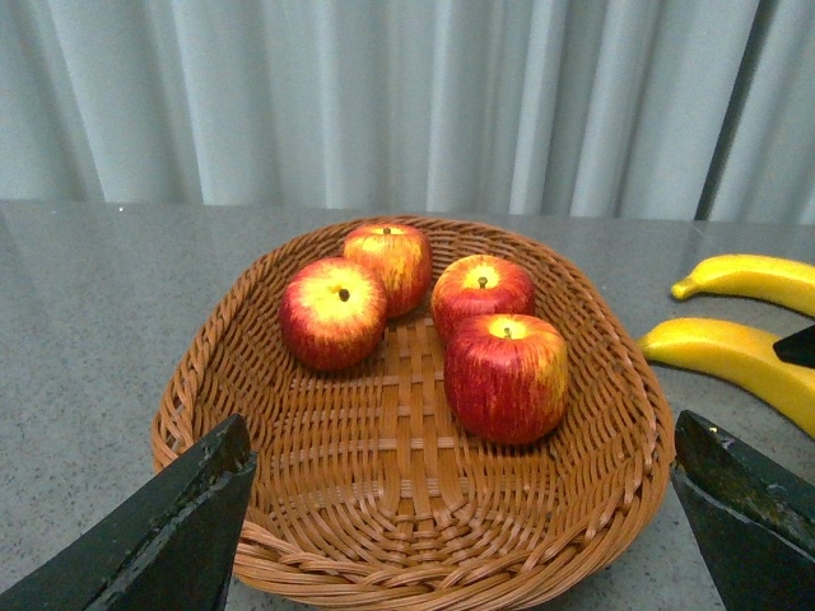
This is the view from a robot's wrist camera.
Q1. Vertically, in the gripper's view, how far is the apple basket at x=383, y=508 from the jaws' center line? Give it in mm.
A1. down by 137 mm

Q2. The banana at x=729, y=350: nearer than 500 mm to the end effector's fingertips? True or false?
A2. true

Q3. Relative to the gripper, how far over to the left or right is the apple basket at x=383, y=508? Give it in mm.
A3. left by 20 mm

Q4. Where along the depth axis is the apple basket at x=383, y=508, counting from the camera? Give it in mm.
A4. 247 mm

